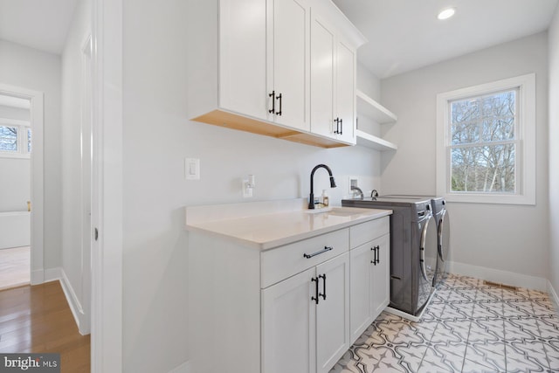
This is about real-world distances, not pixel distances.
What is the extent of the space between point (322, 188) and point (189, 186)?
1367mm

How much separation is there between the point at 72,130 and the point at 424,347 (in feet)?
11.1

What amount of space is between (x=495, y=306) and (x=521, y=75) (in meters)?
2.32

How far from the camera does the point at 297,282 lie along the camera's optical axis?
3.47 feet

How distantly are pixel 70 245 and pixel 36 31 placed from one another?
6.86ft

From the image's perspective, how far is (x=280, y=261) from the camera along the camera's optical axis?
981 mm

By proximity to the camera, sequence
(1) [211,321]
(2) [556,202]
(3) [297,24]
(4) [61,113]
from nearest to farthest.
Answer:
(1) [211,321] → (3) [297,24] → (2) [556,202] → (4) [61,113]

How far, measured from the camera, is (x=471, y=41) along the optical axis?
8.38ft

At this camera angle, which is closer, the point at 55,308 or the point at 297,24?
the point at 297,24

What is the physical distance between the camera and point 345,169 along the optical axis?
8.82 feet

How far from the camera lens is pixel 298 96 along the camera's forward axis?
1.51 m

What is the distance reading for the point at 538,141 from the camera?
2.42 metres

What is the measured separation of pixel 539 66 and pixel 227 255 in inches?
138

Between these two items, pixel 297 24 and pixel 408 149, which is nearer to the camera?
pixel 297 24

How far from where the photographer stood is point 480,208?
2756 millimetres

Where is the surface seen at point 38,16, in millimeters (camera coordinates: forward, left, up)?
(2125, 2119, 1500)

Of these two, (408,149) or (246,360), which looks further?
(408,149)

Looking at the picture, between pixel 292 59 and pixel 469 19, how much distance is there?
198cm

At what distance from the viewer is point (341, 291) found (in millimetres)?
1363

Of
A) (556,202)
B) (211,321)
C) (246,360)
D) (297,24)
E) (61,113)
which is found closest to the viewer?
(246,360)

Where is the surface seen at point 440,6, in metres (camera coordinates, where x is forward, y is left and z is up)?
(2.04, -1.36, 1.52)

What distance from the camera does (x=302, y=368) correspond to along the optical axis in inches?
42.5

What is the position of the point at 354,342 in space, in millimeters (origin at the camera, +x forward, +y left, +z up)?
(1552, -480, -1005)
